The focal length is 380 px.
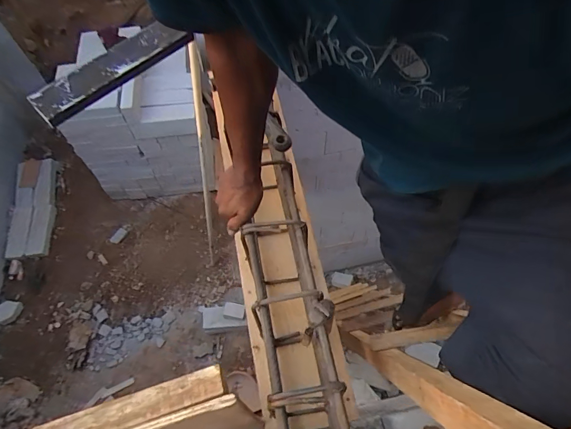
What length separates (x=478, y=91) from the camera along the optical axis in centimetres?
22.9

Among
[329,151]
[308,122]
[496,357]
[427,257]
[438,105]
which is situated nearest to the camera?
[438,105]

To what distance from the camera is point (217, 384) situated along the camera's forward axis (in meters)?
0.484

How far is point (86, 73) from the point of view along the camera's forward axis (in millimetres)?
715

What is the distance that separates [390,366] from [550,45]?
70.9cm

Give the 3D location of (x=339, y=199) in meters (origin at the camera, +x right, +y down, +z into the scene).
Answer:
(0.360, -0.100, 2.538)

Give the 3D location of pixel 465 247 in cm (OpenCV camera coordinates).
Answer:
(24.0, 4.4, 50.7)

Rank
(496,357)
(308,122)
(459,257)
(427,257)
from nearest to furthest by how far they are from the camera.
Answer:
1. (496,357)
2. (459,257)
3. (427,257)
4. (308,122)

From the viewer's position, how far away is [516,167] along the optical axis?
363 mm

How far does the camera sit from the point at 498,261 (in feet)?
1.551

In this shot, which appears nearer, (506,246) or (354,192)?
(506,246)

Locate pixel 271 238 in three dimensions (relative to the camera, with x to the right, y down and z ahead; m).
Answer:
(-0.032, 0.055, 0.868)

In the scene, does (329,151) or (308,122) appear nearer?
(308,122)

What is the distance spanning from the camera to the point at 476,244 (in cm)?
49.3

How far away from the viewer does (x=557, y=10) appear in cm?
17.0

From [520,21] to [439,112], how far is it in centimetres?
8.8

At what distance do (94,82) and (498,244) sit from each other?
727 millimetres

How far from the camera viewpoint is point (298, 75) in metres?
0.287

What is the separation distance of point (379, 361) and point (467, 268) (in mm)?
410

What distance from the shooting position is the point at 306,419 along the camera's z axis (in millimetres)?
707

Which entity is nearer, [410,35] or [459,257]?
[410,35]

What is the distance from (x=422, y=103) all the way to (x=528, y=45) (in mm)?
74

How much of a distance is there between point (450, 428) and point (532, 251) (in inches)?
9.97
